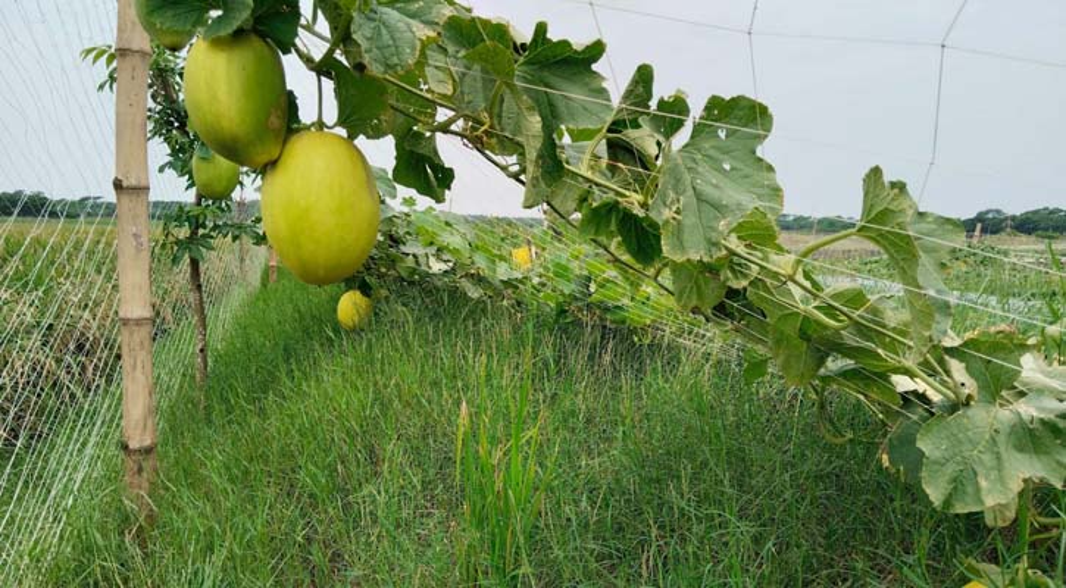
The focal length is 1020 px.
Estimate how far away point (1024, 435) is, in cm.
150.8
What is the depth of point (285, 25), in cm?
124.8
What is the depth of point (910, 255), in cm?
142.7
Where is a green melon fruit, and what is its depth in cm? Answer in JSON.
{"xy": [321, 208], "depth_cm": 122.2}
